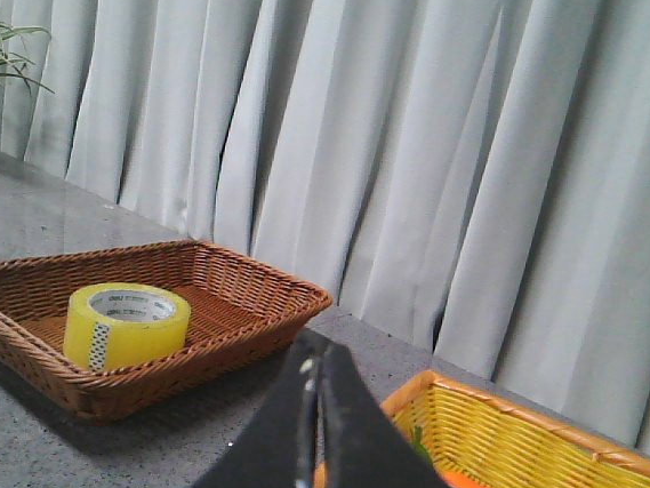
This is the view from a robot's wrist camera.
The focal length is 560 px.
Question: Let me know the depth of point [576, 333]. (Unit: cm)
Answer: Approx. 63.3 centimetres.

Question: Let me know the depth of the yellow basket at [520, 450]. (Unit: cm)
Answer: Approx. 47.5 centimetres.

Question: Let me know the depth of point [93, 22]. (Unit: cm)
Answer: Approx. 109.9 centimetres.

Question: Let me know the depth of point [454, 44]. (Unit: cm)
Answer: Approx. 65.8 centimetres.

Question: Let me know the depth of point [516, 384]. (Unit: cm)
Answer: Approx. 68.9 centimetres.

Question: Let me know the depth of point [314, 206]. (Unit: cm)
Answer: Approx. 80.7 centimetres.

